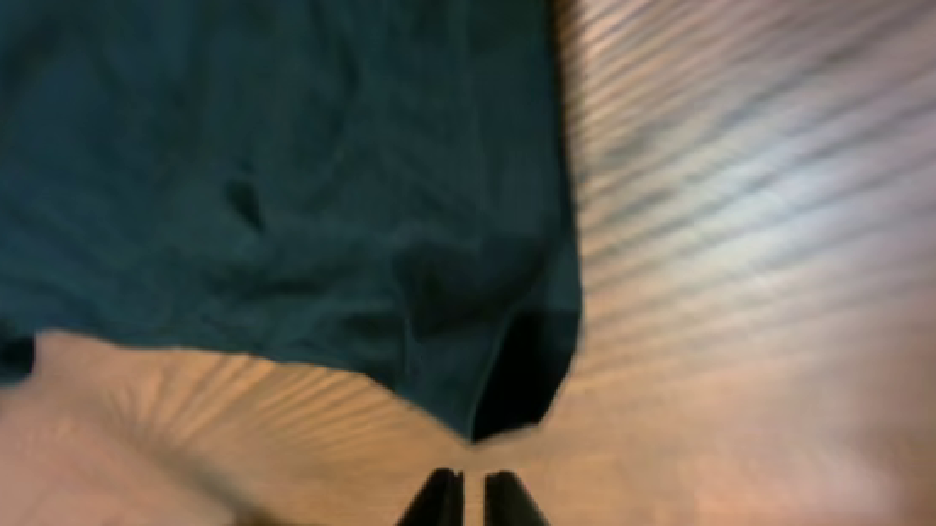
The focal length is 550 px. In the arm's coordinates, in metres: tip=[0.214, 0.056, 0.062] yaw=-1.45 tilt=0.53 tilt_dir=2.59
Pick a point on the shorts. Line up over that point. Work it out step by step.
Shorts: at (273, 195)
Where the gripper would land: (572, 229)
Gap right in the picture ≈ -0.090 m
Gap up in the picture ≈ -0.007 m (as if seen from straight overhead; perspective puts the point's pixel above the landing spot)
Picture right, in the arm's axes = (cos(yaw), sin(yaw)) = (cos(-1.45), sin(-1.45)) = (0.121, -0.993)
Picture up, in the arm's axes = (-sin(yaw), cos(yaw)) = (0.993, 0.121)
Move = gap right × picture right + gap up × picture up = -0.090 × (0.121, -0.993) + (-0.007) × (0.993, 0.121) = (-0.018, 0.089) m
Target = tip + move = (0.214, 0.056) + (-0.018, 0.089) = (0.196, 0.145) m
Distance to move = √((-0.018)² + 0.089²) = 0.091 m
Lined up already (within 0.02 m)? 0.091 ≥ 0.02, so no
